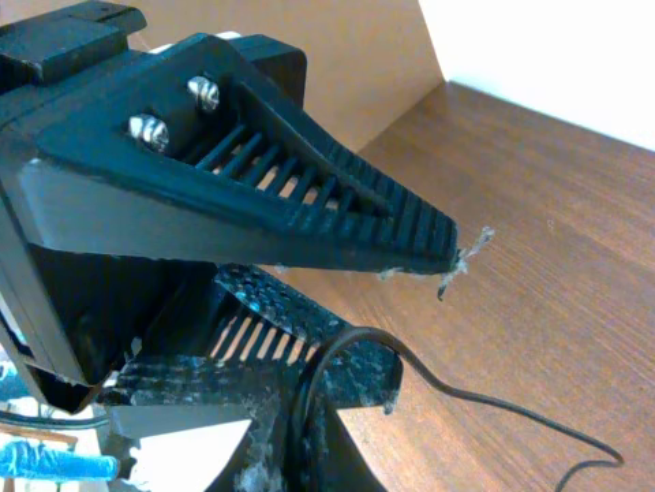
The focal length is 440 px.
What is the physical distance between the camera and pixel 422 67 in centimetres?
82.3

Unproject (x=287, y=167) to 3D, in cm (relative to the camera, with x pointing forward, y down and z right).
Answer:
(9.9, -1.8, -0.9)

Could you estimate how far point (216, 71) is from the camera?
10.0 centimetres

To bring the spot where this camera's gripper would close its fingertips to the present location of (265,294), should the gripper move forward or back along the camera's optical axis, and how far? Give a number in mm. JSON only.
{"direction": "forward", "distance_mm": 46}

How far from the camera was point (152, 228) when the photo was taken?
0.243 ft

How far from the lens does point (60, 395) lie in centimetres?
12.5

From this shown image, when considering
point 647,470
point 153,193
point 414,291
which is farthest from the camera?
point 414,291

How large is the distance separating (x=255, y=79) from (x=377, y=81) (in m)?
0.741

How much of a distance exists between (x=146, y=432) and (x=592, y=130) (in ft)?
2.326

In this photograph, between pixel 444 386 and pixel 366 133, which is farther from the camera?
pixel 366 133

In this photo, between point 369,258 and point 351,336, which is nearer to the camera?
point 369,258

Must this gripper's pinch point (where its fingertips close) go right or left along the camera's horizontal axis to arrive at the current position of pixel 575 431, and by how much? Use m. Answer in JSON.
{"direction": "right", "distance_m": 0.246}

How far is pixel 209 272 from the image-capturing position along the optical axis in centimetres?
14.5

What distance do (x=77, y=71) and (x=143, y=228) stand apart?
4.2 centimetres

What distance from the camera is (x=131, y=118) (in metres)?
0.082

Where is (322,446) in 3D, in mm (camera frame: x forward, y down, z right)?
(67, 30, -1)

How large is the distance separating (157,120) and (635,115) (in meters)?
0.661

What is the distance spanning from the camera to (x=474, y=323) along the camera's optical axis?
21.66 inches

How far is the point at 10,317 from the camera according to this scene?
96 millimetres

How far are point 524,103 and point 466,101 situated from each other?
10.5 cm

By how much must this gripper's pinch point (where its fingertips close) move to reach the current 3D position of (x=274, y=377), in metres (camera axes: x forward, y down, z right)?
(0.023, 0.001, -0.008)

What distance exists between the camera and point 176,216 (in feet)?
0.240

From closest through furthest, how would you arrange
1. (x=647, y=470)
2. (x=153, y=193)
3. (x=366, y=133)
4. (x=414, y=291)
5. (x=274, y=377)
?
(x=153, y=193) → (x=274, y=377) → (x=647, y=470) → (x=414, y=291) → (x=366, y=133)

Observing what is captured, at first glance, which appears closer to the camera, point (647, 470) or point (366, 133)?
point (647, 470)

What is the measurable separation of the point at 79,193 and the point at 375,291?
0.586 meters

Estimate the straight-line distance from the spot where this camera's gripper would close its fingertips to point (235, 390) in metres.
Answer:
0.029

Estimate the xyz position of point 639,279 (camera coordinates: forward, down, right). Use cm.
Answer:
(50.1, 3.7, 34.0)
